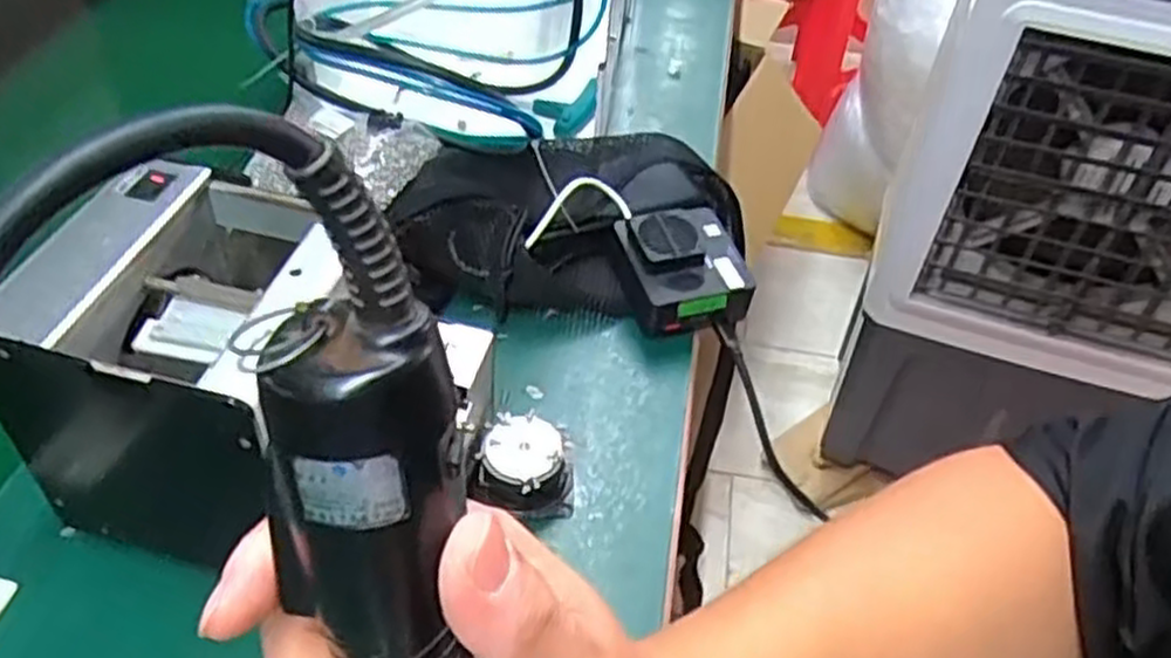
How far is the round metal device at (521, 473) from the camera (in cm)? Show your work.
Opposite edges: (525, 414), (526, 520)
True span ≈ 5.6 cm
Span in the image = √((526 - 525)² + (520 - 414)²) = 106 px
Focal length ≈ 900 px
Depth = focal length × true span / span in the image = 900 × 5.6 / 106 = 47.5 cm
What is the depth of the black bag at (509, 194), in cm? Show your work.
Opposite edges: (397, 243), (742, 216)
True span ≈ 24.1 cm
Span in the image = √((742 - 397)² + (243 - 216)²) = 346 px
Depth = focal length × true span / span in the image = 900 × 24.1 / 346 = 62.7 cm
